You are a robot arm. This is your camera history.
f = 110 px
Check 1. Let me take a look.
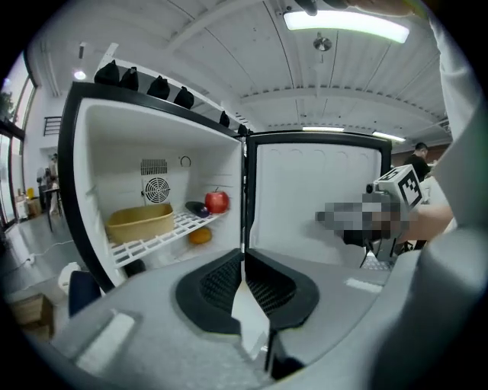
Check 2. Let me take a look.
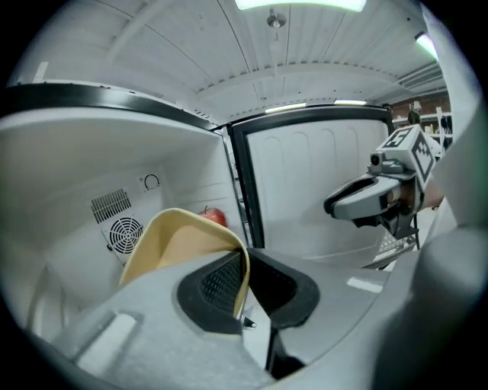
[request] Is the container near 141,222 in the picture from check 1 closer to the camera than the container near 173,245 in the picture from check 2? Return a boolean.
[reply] False
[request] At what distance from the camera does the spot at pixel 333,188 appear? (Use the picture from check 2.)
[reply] ~229 mm.
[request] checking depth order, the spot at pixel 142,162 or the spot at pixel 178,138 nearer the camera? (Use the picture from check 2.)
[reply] The spot at pixel 178,138.
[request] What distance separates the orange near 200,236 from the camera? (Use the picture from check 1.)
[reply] ~455 mm.
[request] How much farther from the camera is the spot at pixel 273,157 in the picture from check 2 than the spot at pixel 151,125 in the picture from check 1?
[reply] 88 mm.
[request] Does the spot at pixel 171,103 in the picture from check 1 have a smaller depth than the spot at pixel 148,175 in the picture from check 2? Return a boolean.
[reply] True
